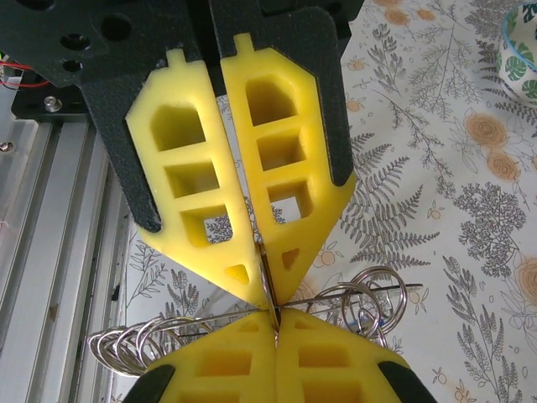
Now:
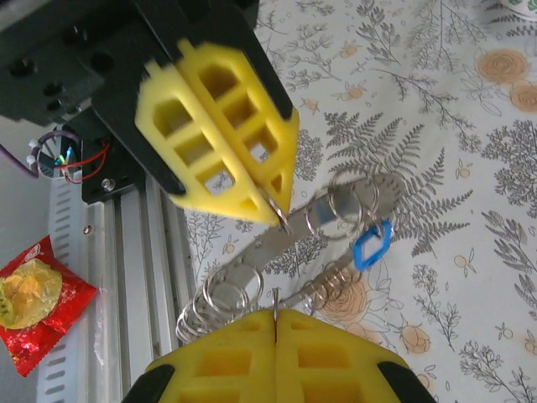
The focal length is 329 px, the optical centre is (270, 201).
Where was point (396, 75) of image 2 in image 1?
[394, 103]
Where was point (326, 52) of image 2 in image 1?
hidden
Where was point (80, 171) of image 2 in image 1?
[18, 78]
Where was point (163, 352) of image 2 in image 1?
[61, 317]
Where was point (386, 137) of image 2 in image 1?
[372, 157]
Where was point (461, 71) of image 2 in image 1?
[452, 122]
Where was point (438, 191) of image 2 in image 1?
[408, 223]
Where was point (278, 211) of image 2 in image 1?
moved
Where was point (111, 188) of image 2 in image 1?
[54, 109]
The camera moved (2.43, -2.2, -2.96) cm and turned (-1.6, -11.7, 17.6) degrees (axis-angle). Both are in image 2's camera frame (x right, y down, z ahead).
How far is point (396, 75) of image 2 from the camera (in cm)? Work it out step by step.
In image 1: (394, 103)
Lens distortion: small
Without the rotation = (394, 103) rotated by (1.6, 11.7, -17.6) degrees = (436, 36)
Disparity in x = 436 - 396 = 40 px
Pixels from centre = 436 - 270 = 166 px
Depth = (focal length · move right - pixels from centre · move ahead) / disparity = (329 · 2.43 - 166 · (-2.96)) / 40 = (799.47 - (-491.36)) / 40 = 1290.83 / 40 = 32.3 cm
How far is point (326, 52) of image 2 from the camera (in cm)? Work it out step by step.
In image 1: hidden, so can't triangulate
Estimated depth ≈ 35.2 cm
